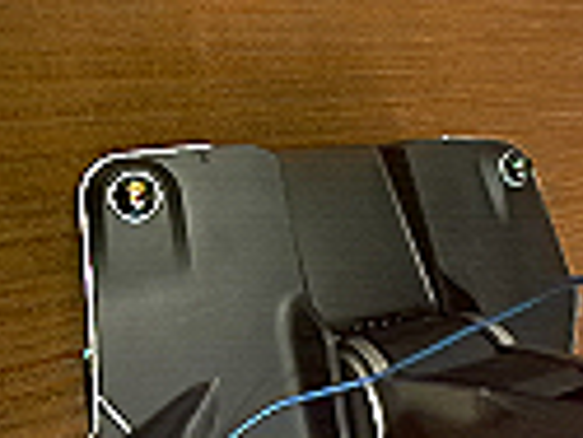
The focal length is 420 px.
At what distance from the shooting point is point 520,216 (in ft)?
2.083

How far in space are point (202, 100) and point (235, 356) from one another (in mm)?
432

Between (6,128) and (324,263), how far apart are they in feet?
1.822

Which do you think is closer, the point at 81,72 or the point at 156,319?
the point at 156,319

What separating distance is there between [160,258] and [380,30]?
27.89 inches

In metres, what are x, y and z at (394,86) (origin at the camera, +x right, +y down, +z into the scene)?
(0.195, -0.255, 0.817)

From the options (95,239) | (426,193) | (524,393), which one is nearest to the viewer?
(524,393)

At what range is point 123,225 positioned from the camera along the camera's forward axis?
437mm

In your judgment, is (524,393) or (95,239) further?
(95,239)

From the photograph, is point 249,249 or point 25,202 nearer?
point 249,249

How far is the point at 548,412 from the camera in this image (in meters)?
0.279

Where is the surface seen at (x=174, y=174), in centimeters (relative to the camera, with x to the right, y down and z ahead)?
(-13.1, -5.0, 47.0)

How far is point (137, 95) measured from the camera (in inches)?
28.57

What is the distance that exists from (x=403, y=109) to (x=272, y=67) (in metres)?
0.251

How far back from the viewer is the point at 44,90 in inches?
27.62

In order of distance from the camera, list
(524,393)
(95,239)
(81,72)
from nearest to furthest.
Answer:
(524,393) < (95,239) < (81,72)

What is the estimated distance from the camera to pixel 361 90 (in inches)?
30.33

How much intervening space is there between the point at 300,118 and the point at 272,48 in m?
0.191

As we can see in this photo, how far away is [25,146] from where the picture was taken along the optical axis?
67.1 centimetres

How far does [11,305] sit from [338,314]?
48.4 centimetres

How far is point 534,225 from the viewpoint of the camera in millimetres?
642

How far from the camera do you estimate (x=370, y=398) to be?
384 mm

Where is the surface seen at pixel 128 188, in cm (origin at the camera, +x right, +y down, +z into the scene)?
(-17.1, -3.2, 43.6)
